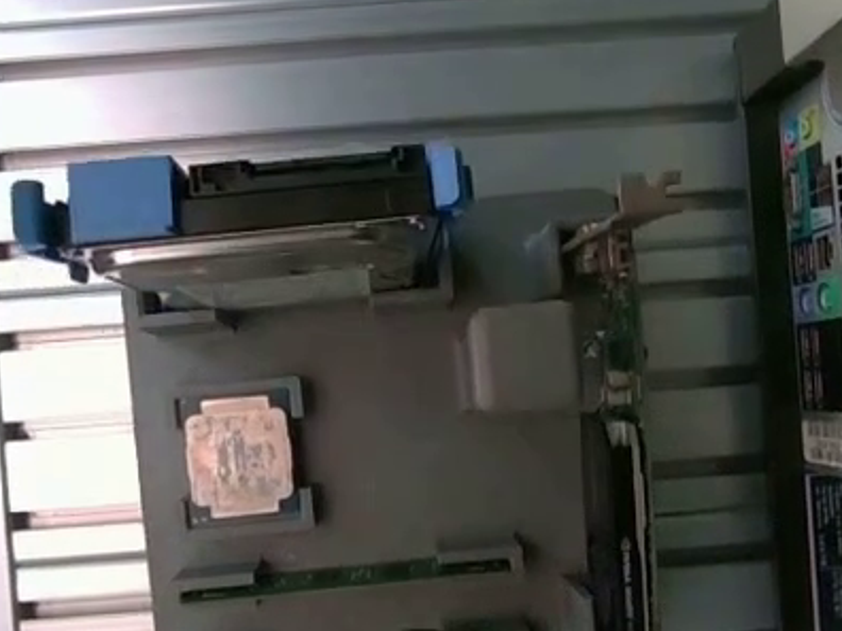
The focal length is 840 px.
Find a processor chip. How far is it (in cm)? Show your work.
Position in the image: (237, 445)
Edges: (234, 398), (244, 514)
Size in the image = √((244 - 234)² + (514 - 398)²) = 116 px
True size ≈ 4.9 cm
Distance = focal length · true size / size in the image = 840 · 4.9 / 116 = 35.5 cm
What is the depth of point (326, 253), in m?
0.237
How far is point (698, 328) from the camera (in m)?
0.374
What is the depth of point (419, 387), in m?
0.363
